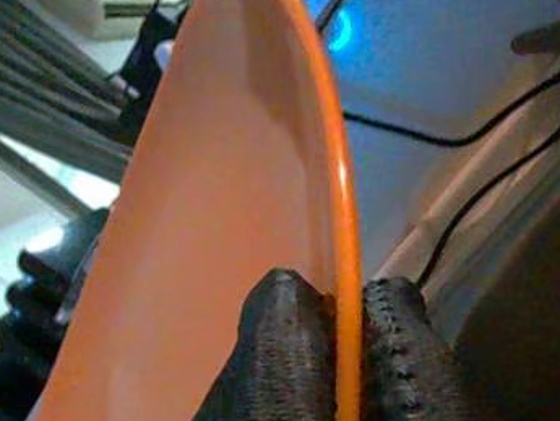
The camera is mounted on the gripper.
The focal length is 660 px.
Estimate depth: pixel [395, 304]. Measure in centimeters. 8.2 centimeters.
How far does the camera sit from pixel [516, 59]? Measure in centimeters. 50.0 centimeters.
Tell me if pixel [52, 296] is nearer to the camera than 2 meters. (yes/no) Yes.
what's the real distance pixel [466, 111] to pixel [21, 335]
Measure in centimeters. 62.0 centimeters.
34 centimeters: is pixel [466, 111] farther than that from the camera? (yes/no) Yes.
